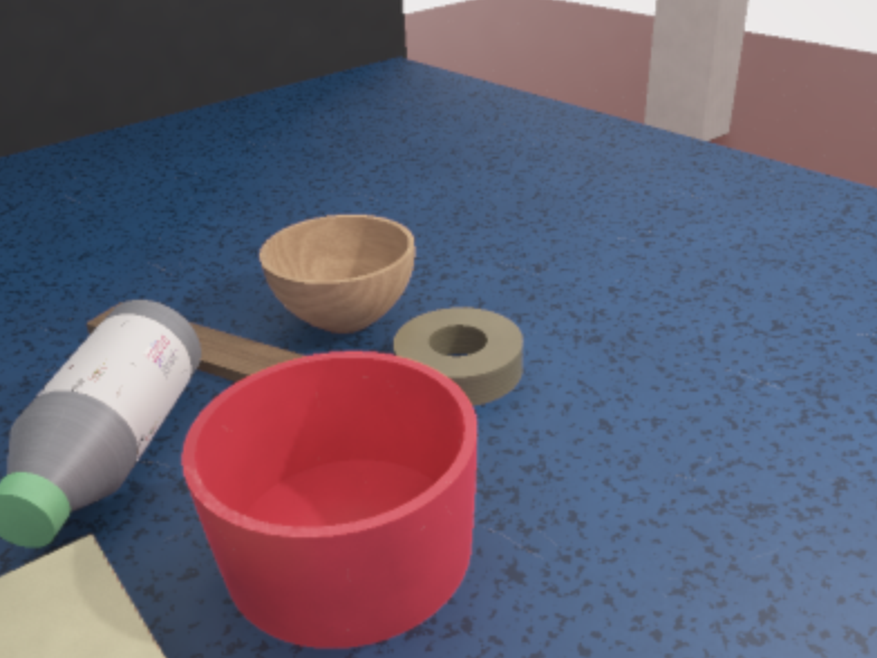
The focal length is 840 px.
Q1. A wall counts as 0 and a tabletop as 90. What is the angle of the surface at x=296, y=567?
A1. 3°

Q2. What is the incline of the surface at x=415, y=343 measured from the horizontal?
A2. 0°

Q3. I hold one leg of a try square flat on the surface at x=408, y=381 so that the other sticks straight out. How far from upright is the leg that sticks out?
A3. 87°

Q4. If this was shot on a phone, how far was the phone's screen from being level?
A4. 59°

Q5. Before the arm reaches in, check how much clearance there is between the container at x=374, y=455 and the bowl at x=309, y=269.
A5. 9 cm

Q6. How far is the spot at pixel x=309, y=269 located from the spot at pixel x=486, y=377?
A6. 16 cm

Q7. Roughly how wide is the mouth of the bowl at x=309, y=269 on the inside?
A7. 8 cm

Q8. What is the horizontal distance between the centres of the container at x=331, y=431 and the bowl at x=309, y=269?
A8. 19 cm

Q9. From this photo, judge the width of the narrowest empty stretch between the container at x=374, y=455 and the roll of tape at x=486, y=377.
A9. 5 cm

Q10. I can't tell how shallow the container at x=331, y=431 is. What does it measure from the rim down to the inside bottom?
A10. 6 cm

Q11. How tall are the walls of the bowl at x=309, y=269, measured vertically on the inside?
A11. 5 cm

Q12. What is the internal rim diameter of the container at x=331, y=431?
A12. 10 cm

